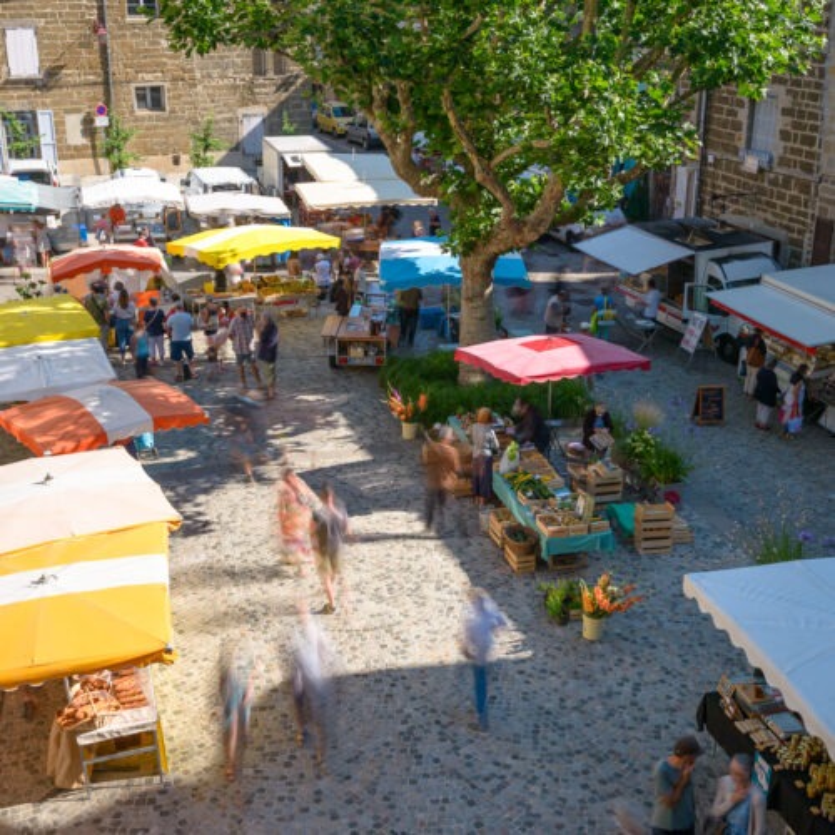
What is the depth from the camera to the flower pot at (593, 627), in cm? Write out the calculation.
Edges: (591, 615), (591, 642)
Physical size across the line of sight ~ 26.6 cm
Size in pixels = 642 - 615 = 27 px
Focal length ~ 1130 px
Depth = focal length * physical size / size in pixels = 1130 * 26.6 / 27 = 1113.3 cm
